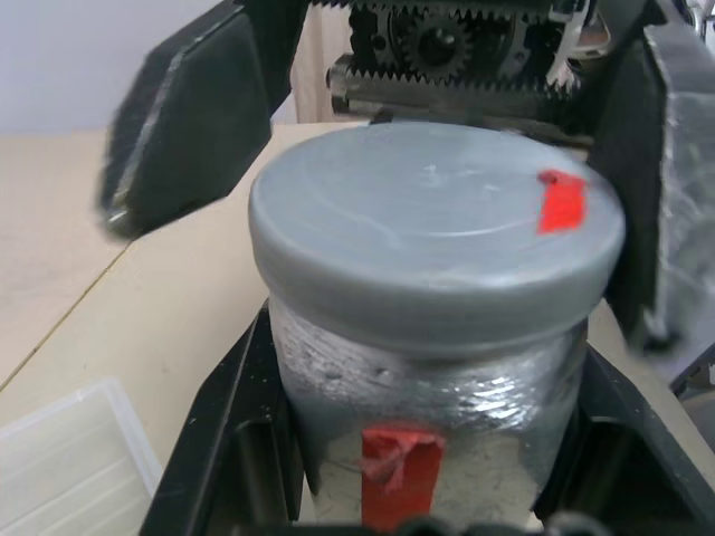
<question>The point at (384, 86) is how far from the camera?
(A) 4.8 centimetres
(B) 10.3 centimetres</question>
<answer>B</answer>
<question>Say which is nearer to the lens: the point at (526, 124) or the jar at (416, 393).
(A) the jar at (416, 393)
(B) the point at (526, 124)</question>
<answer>A</answer>
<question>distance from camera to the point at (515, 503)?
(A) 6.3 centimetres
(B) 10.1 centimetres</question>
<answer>A</answer>
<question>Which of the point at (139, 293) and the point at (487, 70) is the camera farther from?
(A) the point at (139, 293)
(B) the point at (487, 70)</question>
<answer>A</answer>
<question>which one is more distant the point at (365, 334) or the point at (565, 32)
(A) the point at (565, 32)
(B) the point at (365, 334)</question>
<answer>A</answer>
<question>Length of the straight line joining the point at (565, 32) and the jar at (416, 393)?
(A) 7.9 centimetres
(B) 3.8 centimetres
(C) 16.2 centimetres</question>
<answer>A</answer>
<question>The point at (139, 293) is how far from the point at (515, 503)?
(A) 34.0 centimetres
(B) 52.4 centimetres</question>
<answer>A</answer>
